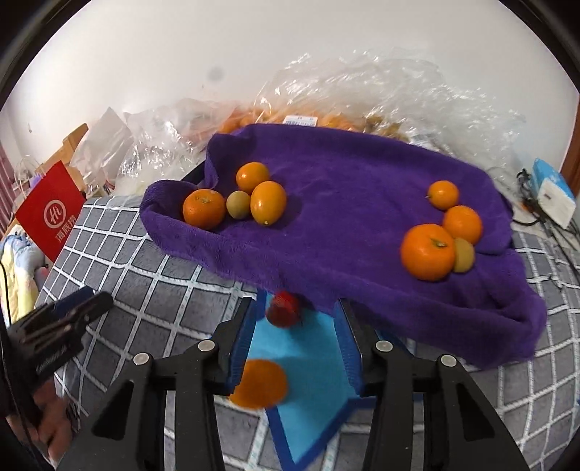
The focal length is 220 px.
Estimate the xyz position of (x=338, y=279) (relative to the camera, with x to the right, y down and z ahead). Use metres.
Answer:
(0.024, 0.018, 0.121)

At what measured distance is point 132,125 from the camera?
25.4cm

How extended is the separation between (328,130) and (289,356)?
25.5 cm

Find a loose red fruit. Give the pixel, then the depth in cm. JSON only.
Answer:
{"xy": [282, 310], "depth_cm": 13.2}

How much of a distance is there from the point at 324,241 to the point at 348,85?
0.275 m

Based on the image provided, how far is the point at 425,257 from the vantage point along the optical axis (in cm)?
12.9

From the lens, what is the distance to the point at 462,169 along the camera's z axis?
20.0cm

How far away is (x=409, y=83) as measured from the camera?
9.80 inches

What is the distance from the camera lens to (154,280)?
172 mm

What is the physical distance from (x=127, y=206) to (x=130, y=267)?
0.364 ft

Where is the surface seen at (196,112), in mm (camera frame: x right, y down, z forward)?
(-161, -220, 292)

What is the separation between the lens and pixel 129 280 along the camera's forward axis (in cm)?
17.0

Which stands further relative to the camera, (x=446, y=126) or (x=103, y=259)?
(x=446, y=126)

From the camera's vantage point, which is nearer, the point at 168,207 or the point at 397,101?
the point at 168,207

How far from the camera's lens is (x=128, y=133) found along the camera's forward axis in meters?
0.373

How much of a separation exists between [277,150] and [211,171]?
0.098 meters

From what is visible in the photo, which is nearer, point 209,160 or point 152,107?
point 209,160

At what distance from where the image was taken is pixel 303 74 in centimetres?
27.6
